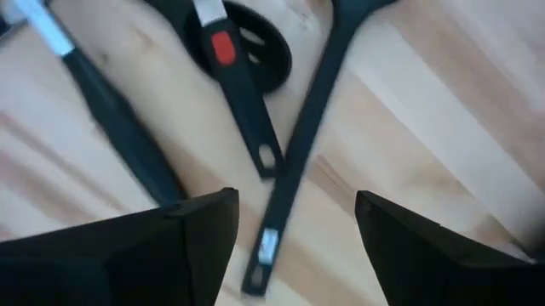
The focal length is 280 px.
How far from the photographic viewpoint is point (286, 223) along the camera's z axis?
23.5 cm

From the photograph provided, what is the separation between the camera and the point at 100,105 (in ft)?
0.649

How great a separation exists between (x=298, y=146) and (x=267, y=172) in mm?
32

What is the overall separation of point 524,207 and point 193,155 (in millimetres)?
289

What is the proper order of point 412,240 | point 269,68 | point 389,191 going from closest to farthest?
point 412,240 < point 269,68 < point 389,191

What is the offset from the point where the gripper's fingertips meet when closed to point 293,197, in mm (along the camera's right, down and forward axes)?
(6, 17, 120)

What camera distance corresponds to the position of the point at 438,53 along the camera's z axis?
0.688 ft

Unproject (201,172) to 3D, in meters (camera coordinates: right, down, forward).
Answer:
(-0.059, 0.014, 0.229)

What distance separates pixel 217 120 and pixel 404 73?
151 mm

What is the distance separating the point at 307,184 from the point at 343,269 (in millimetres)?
89

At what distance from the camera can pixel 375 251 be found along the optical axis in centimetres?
9.0

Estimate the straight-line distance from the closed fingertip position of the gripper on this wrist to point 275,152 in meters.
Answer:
0.102

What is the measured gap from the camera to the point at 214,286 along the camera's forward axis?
0.077m

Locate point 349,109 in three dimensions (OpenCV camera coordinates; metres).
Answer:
(0.061, -0.036, 0.219)

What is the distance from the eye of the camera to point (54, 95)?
8.42 inches

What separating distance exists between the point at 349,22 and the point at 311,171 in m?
0.114

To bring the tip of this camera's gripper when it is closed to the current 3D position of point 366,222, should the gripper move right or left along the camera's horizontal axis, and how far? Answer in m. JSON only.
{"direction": "right", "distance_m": 0.022}

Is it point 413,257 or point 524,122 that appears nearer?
point 413,257

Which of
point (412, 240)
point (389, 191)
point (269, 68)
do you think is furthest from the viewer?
point (389, 191)

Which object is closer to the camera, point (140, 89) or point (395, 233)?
point (395, 233)

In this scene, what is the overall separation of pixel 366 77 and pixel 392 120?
0.040m

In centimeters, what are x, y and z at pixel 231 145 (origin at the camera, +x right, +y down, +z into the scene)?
(-3.4, -0.8, 22.5)

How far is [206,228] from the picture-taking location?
0.074 meters

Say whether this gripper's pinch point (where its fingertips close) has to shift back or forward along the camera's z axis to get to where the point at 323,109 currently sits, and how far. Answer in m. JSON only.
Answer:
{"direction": "forward", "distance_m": 0.102}

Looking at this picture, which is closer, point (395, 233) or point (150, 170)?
point (395, 233)

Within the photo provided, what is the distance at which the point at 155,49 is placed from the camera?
207 mm

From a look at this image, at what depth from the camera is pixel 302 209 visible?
0.238 m
